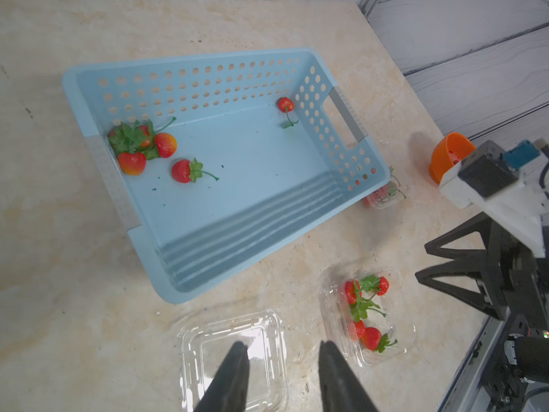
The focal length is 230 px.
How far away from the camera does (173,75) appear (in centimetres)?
24.3

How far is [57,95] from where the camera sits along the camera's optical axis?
25.8cm

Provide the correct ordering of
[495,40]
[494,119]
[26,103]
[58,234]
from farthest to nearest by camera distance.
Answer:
[494,119]
[495,40]
[26,103]
[58,234]

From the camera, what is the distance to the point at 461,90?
1.821 ft

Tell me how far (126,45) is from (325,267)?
386 mm

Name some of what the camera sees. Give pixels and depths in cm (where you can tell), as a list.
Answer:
- empty container (259, 364): 24.1 cm
- orange bowl (446, 157): 42.7 cm
- light blue basket (225, 60): 26.4 cm
- clear container (368, 313)

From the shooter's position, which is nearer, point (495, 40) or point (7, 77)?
point (7, 77)

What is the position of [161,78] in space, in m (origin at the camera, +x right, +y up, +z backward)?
(-0.115, 0.121, -0.238)

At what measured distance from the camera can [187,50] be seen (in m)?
0.349

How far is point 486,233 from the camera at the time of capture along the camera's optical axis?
23.0 cm

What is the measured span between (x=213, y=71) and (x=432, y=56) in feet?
1.910

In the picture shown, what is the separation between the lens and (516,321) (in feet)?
1.290

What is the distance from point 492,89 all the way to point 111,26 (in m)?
0.728

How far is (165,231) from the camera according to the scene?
24.9 cm

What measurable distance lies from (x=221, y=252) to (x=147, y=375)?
0.405 feet

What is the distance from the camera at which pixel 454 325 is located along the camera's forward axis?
1.214 feet

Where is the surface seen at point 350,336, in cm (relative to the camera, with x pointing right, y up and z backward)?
(9.7, -15.7, -29.1)

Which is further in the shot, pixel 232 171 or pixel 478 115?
pixel 478 115
